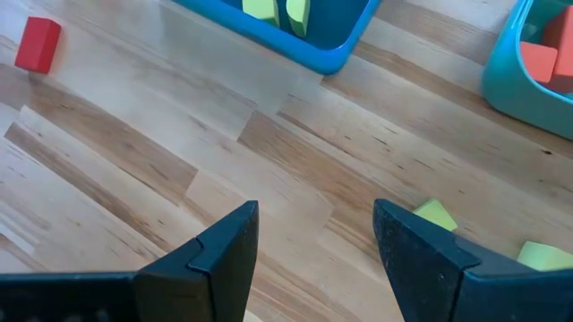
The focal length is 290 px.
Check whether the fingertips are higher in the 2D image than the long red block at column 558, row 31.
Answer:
no
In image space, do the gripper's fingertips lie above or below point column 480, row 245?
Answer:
above
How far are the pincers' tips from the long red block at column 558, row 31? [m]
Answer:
0.277 m
